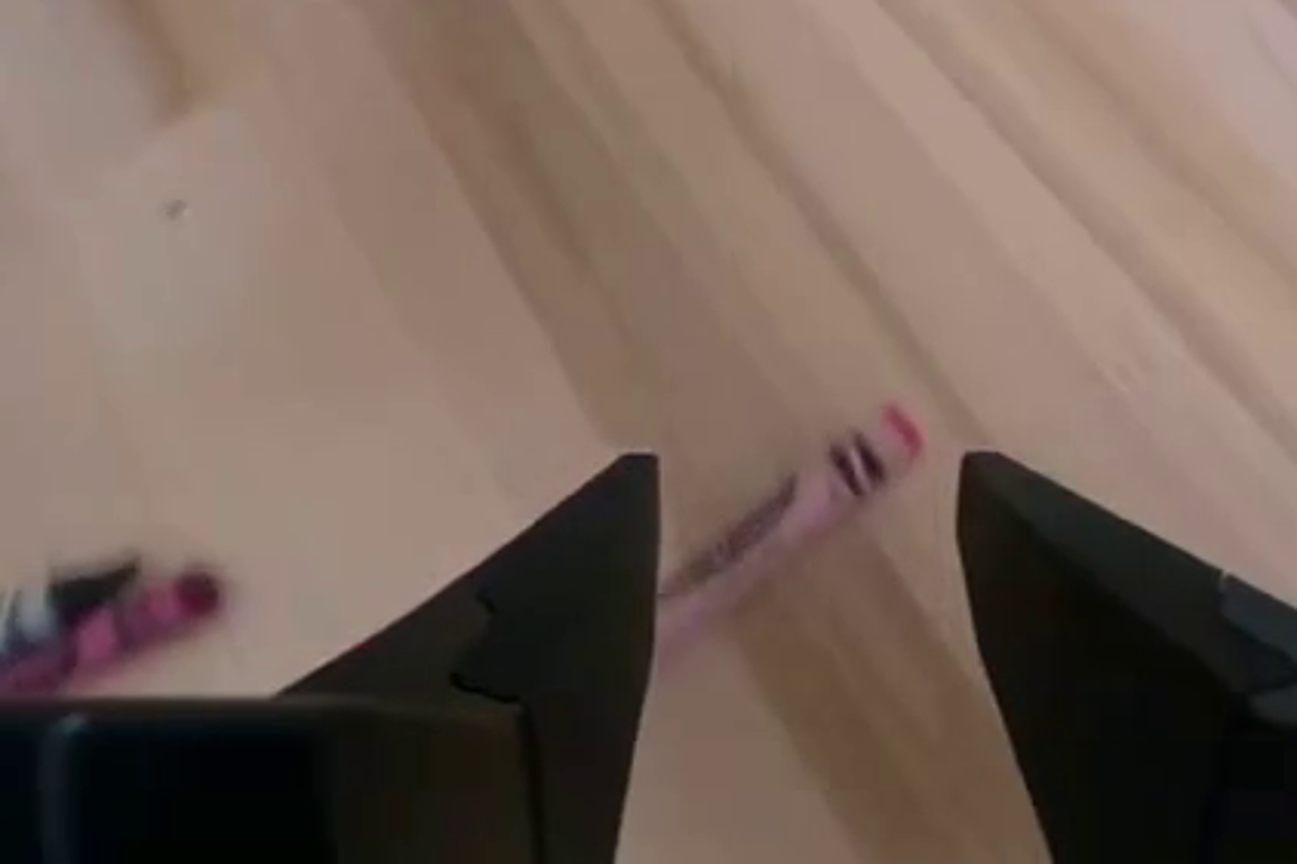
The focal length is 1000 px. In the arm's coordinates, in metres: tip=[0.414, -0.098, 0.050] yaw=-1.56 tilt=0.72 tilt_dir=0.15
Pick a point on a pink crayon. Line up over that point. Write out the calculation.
Pink crayon: pixel (831, 490)
Where the gripper would land: (826, 546)
Gap right in the image ≈ 0.001 m
Gap up in the image ≈ 0.009 m
Image right, in the arm's axes = (cos(yaw), sin(yaw)) = (cos(-1.56), sin(-1.56)) = (0.011, -1.000)
Image up, in the arm's axes = (-sin(yaw), cos(yaw)) = (1.000, 0.011)
Move = gap right × image right + gap up × image up = 0.001 × (0.011, -1.000) + 0.009 × (1.000, 0.011) = (0.009, -0.001) m
Target = tip + move = (0.414, -0.098) + (0.009, -0.001) = (0.423, -0.099) m
Length of the move = √(0.009² + (-0.001)²) = 0.009 m
Lined up before the move (within 0.02 m)? 0.009 < 0.02, so yes
